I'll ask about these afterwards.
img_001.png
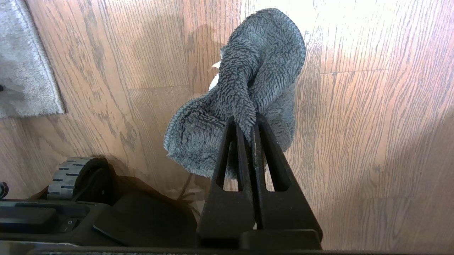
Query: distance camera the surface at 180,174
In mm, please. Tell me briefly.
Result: Maybe 546 millimeters.
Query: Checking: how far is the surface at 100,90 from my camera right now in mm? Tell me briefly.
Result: 471 millimeters.
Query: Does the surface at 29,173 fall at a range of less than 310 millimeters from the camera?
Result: No
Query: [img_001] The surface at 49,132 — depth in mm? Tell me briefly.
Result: The surface at 49,132 sits about 516 millimeters away.
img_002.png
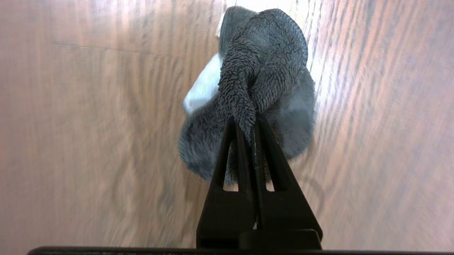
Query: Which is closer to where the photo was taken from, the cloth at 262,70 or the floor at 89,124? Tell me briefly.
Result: The nearer one is the cloth.
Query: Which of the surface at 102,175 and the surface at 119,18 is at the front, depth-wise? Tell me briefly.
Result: It's the surface at 119,18.
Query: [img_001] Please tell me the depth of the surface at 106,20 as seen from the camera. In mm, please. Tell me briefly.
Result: Approximately 417 millimeters.
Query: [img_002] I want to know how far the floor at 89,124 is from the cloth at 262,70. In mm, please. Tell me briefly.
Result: Straight line: 199 millimeters.
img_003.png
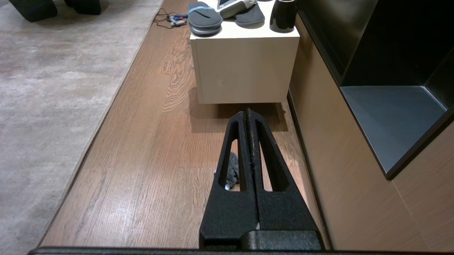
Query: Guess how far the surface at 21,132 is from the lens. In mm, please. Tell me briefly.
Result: Looks like 1035 millimeters.
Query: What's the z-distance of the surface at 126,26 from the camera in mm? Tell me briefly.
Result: Around 1768 millimeters.
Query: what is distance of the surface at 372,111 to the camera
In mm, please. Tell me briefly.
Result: Maybe 563 millimeters.
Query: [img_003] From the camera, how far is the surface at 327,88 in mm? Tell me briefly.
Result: Roughly 708 millimeters from the viewpoint.
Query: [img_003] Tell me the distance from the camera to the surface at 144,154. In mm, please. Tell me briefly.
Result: Depth: 948 millimeters.
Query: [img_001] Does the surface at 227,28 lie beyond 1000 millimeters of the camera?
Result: No
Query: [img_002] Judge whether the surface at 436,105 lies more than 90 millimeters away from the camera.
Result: Yes
